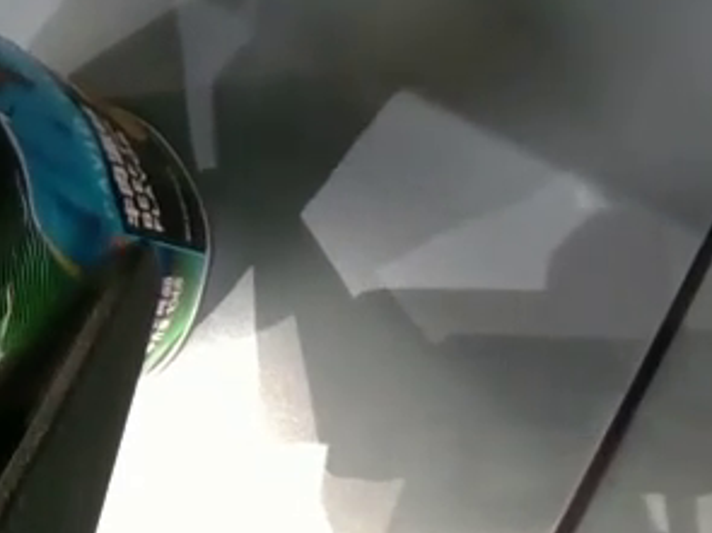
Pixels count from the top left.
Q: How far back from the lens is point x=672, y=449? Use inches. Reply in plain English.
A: From where the picture was taken, point x=672, y=449 is about 6.6 in away.
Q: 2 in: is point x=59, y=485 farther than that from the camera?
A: Yes.
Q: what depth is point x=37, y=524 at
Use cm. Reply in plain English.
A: The camera sees point x=37, y=524 at a depth of 8.3 cm.
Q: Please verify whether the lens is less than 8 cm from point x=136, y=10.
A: No.
